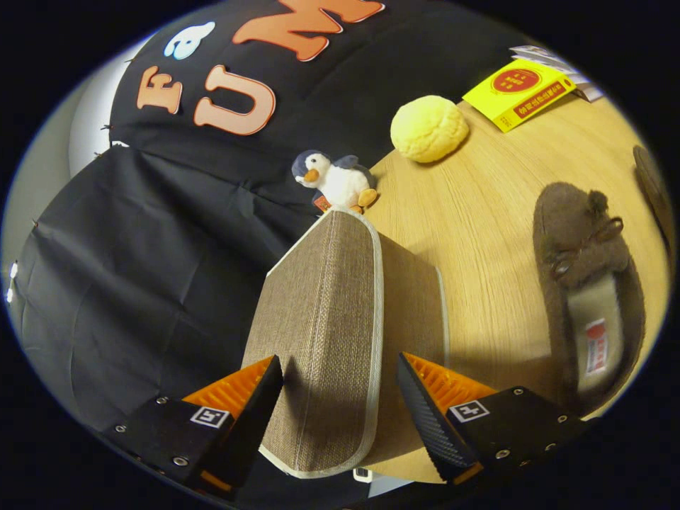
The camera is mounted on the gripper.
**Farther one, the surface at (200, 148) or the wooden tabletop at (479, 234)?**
surface at (200, 148)

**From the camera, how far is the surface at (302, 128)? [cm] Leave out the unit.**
67.5

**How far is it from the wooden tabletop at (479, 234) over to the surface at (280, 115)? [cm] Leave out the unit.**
72.8

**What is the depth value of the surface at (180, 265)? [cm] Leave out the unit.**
73.8

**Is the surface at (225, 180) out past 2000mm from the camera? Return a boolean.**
False

